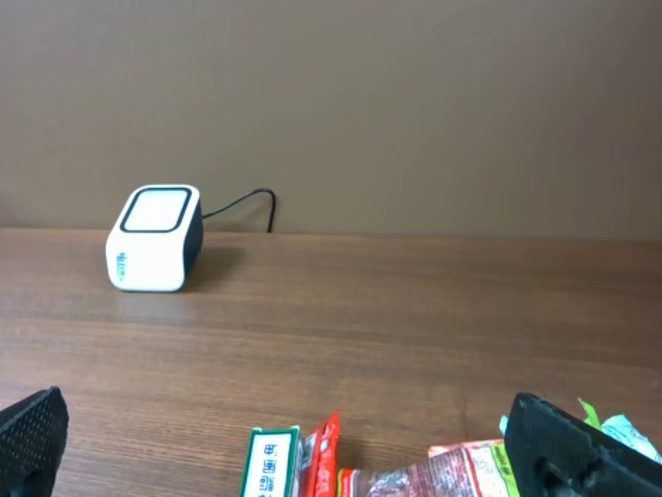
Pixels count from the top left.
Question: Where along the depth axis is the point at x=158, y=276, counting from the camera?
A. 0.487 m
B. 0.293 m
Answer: A. 0.487 m

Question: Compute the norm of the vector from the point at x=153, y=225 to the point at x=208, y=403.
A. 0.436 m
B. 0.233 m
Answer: B. 0.233 m

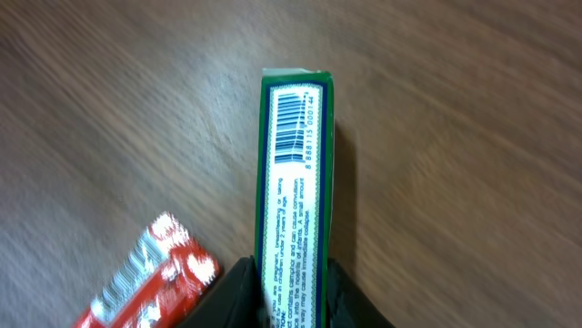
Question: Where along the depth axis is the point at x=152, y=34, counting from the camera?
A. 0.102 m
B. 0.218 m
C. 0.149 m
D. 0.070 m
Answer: C. 0.149 m

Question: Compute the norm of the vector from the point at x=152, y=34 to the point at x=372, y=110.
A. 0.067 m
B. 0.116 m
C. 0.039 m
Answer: B. 0.116 m

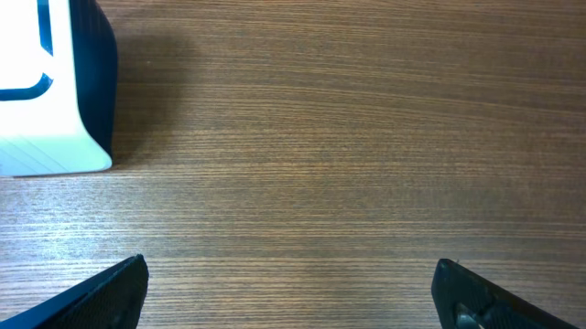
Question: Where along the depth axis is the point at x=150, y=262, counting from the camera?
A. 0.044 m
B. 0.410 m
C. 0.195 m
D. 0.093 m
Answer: C. 0.195 m

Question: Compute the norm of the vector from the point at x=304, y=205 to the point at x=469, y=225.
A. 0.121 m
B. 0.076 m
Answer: A. 0.121 m

